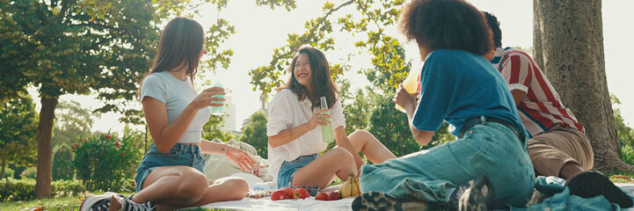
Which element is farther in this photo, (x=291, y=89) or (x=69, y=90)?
(x=69, y=90)

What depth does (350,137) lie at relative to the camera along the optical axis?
496cm

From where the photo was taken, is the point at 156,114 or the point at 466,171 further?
the point at 156,114

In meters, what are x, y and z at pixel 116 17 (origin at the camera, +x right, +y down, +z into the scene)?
(-7.44, -3.28, 17.41)

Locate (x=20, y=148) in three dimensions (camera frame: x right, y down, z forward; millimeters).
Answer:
(-15903, 2289, 25172)

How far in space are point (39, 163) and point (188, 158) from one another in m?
16.7

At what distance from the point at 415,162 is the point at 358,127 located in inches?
1312

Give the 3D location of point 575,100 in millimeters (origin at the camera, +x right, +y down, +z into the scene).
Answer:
(3326, -62, 6035)

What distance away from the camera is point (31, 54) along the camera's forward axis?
52.6 feet

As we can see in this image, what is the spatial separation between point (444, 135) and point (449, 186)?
3027 centimetres

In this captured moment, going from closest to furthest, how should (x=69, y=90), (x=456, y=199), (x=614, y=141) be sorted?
(x=456, y=199)
(x=614, y=141)
(x=69, y=90)

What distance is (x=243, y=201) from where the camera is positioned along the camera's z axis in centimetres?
365

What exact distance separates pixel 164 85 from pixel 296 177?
154cm

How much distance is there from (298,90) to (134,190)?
35.8 feet

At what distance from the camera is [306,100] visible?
456cm

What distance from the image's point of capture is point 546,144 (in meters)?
2.89

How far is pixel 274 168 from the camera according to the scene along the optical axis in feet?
14.9

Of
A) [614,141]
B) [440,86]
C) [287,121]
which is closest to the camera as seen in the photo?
[440,86]

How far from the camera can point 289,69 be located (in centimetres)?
475

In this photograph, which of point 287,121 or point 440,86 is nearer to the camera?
point 440,86

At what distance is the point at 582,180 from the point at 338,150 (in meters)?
2.15

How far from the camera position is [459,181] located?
2.17 meters

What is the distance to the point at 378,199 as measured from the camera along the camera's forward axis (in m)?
2.05
